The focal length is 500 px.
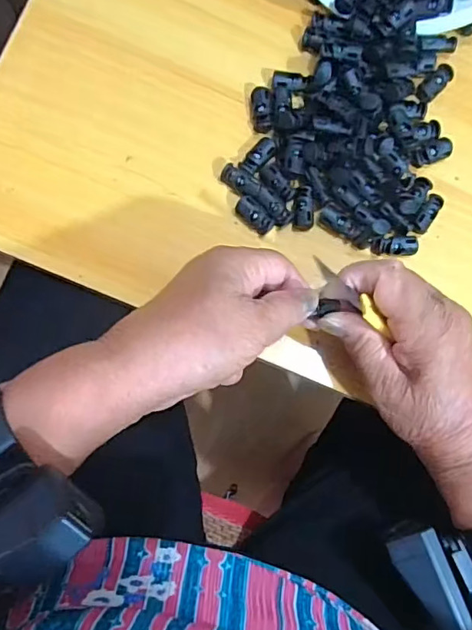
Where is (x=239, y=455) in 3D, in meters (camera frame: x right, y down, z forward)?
(0.006, 0.224, 0.773)

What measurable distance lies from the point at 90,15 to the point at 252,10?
111mm

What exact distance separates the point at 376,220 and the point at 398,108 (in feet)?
0.26

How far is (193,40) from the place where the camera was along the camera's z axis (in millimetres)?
367

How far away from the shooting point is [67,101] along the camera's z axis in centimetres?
35.2

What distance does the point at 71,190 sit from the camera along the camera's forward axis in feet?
1.13

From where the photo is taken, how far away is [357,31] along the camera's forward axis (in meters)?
0.36

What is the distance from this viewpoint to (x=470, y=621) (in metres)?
0.26

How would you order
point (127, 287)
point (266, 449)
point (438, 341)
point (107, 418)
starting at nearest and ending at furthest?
1. point (107, 418)
2. point (438, 341)
3. point (127, 287)
4. point (266, 449)

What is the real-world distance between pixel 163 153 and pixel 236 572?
0.27 meters

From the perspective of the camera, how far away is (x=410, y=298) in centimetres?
26.5

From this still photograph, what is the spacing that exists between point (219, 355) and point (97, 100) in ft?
0.71

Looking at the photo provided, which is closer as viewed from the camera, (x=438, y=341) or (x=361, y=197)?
(x=438, y=341)

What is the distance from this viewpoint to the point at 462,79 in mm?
368

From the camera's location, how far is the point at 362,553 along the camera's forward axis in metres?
0.33

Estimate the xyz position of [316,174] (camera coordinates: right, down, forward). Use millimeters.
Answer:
(54, -91, 340)

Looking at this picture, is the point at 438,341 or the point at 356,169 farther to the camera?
the point at 356,169

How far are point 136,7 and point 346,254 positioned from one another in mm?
219

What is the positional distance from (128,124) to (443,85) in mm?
220

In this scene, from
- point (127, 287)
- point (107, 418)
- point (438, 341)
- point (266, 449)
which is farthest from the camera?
point (266, 449)

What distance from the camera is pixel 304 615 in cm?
25.0

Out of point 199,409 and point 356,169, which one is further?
point 199,409

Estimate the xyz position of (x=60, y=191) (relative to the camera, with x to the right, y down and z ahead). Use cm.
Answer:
(-11.6, -8.0, 34.4)
